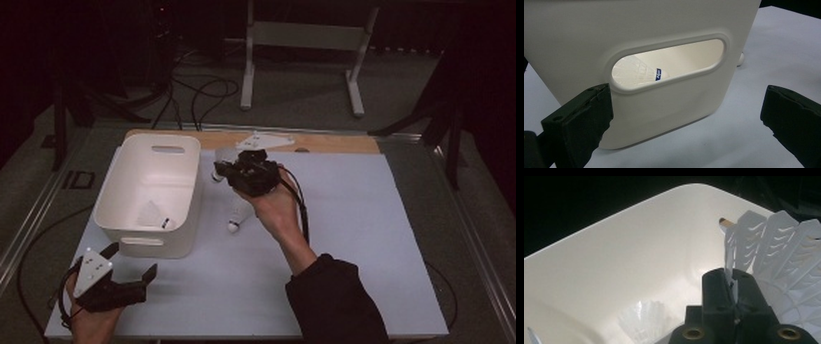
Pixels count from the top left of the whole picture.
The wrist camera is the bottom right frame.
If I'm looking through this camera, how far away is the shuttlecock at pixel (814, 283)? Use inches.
5.8 in
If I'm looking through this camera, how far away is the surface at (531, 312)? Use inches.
11.6 in
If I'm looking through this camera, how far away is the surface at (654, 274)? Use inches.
15.7 in
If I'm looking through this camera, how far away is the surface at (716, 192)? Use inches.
13.3 in
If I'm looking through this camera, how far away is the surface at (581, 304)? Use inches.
13.8 in
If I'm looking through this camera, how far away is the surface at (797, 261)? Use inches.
5.9 in
